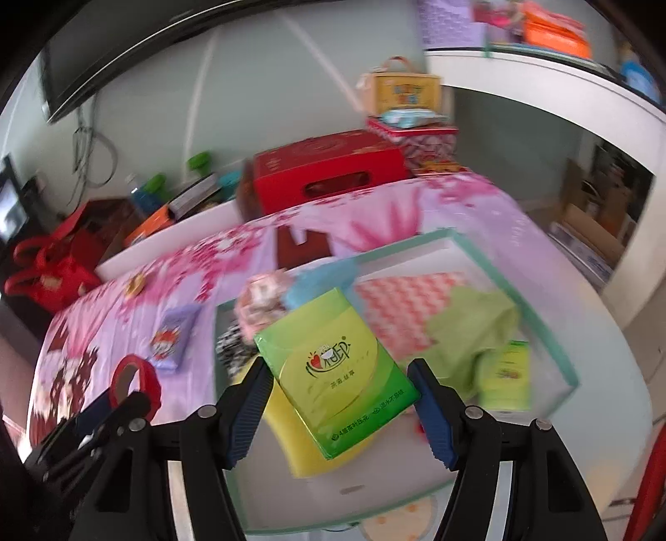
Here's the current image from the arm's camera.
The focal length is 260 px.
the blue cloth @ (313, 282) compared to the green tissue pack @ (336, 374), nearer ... green tissue pack
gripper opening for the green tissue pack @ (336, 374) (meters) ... 0.043
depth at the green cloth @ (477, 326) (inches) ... 6.7
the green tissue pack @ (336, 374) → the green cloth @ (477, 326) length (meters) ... 0.126
